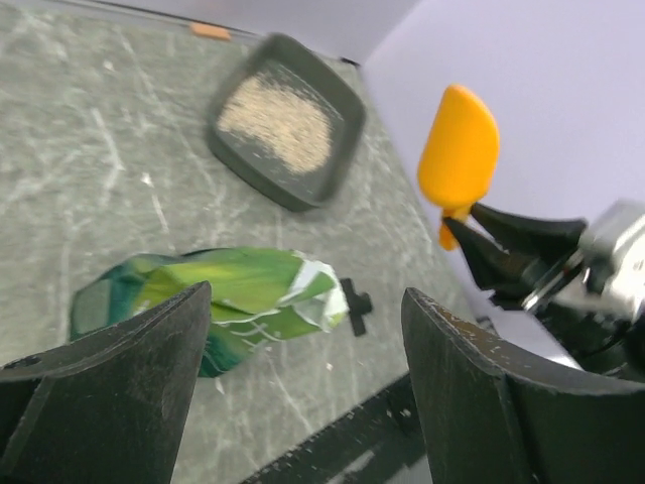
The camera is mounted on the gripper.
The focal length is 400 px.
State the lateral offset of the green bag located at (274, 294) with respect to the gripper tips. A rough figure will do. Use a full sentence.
Relative to the jaws, the side-to-side position of the green bag located at (274, 294) is 26 mm to the left.
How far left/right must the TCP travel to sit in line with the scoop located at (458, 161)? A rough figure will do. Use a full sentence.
The side offset from the fingertips to the scoop located at (458, 161) works out to 108 mm to the right.
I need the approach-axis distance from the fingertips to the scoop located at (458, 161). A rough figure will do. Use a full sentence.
The forward offset of the scoop located at (458, 161) from the gripper's fingertips along the approach axis is 159 mm.
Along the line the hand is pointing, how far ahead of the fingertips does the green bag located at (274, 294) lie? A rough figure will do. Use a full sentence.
The forward distance from the fingertips along the approach axis to the green bag located at (274, 294) is 62 mm.
